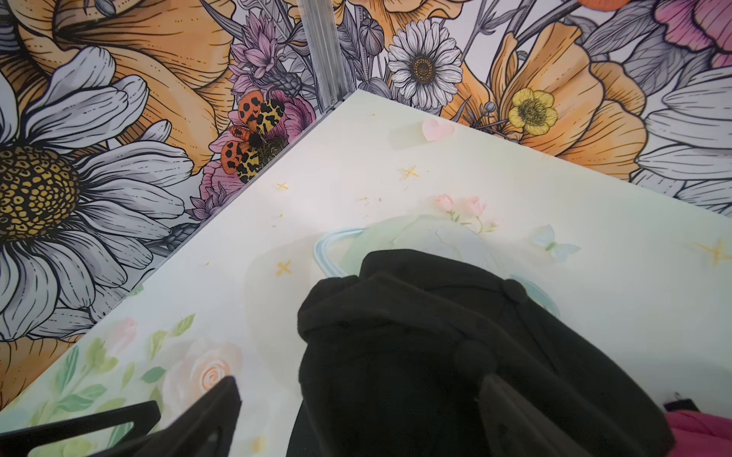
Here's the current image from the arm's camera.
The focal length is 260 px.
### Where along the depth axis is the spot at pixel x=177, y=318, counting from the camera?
~31.0 centimeters.

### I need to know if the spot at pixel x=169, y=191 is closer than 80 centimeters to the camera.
Yep.

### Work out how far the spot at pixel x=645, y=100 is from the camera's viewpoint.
~26.3 centimeters.

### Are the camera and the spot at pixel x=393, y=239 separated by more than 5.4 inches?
Yep.

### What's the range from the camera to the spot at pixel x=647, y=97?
~26.0 centimeters.

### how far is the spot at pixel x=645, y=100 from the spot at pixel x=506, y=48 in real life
~14.9 centimeters.

